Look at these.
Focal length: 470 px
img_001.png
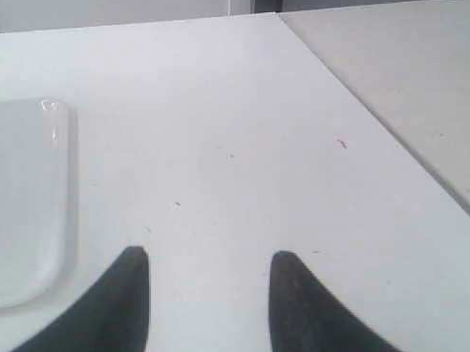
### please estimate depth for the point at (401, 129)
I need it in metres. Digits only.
0.452

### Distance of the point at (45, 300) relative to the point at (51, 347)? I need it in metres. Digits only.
0.241

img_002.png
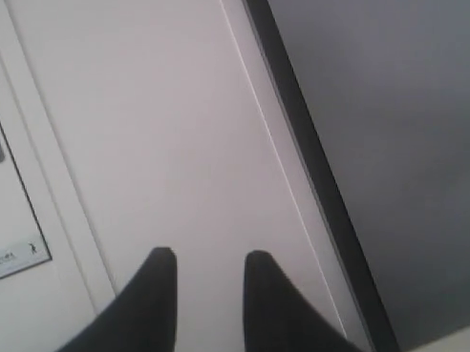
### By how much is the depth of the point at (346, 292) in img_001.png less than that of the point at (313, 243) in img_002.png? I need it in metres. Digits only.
0.801

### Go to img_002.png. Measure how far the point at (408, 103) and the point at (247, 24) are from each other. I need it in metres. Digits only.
0.409

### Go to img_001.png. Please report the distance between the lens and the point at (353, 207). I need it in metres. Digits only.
0.358

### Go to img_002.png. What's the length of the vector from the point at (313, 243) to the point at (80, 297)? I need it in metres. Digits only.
0.524

